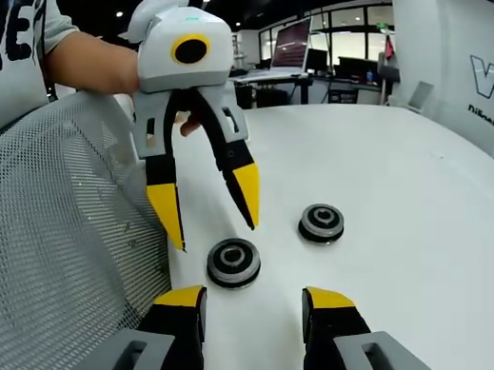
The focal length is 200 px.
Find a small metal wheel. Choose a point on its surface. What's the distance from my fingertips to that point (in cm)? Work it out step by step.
Where the fingertips would meet: pixel (260, 280), depth ~ 12.5 cm
Small metal wheel: pixel (234, 261), depth ~ 14.9 cm
Ahead = object depth - fingertip depth = 14.9 - 12.5 = 2.4 cm
Right of the fingertips ~ -1.9 cm
Down from the fingertips ~ -0.5 cm
Straight-line distance = sqrt(ahead**2 + right**2 + down**2) = sqrt(2.4**2 + (-1.9)**2 + (-0.5)**2) = 3.1 cm
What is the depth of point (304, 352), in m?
0.100
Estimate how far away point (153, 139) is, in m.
0.134
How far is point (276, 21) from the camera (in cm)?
382.2
